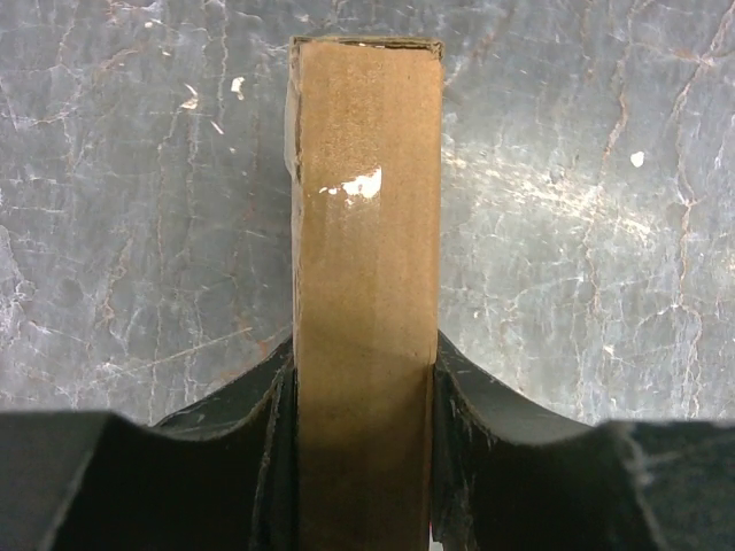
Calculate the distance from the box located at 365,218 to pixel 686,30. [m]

Around 0.223m.

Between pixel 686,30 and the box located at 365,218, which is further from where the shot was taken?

Pixel 686,30.

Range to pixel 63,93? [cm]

Around 22.2cm.

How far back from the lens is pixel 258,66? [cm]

Around 22.0cm.

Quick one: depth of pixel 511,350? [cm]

Around 23.6cm.

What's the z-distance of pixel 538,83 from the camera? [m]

Around 0.220m.

